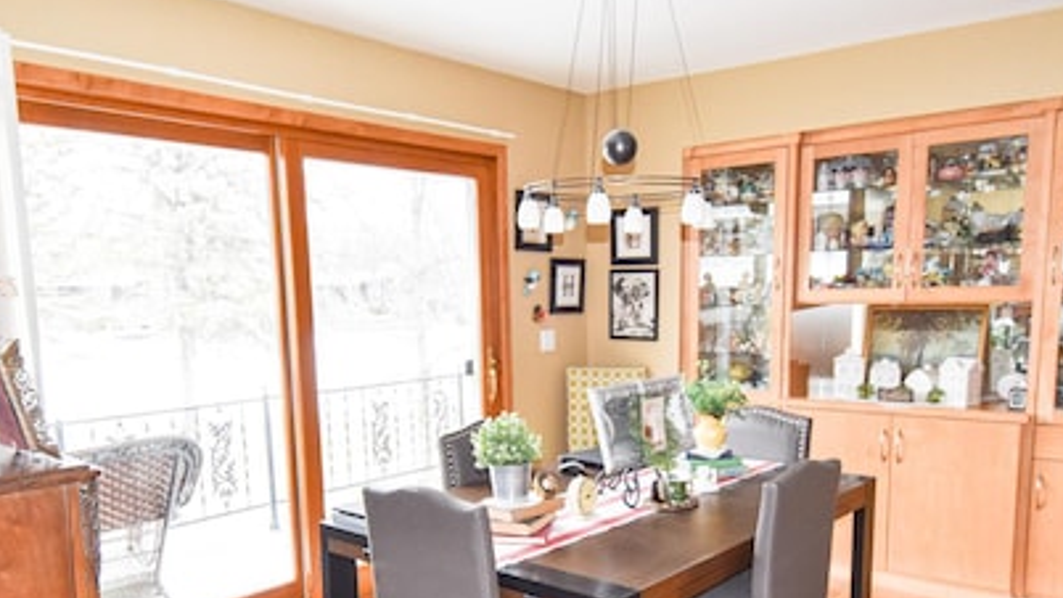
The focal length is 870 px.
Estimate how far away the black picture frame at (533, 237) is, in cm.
464.1
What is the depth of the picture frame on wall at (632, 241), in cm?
487.3
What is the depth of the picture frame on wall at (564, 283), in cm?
494.1
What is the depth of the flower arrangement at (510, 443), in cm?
257.2
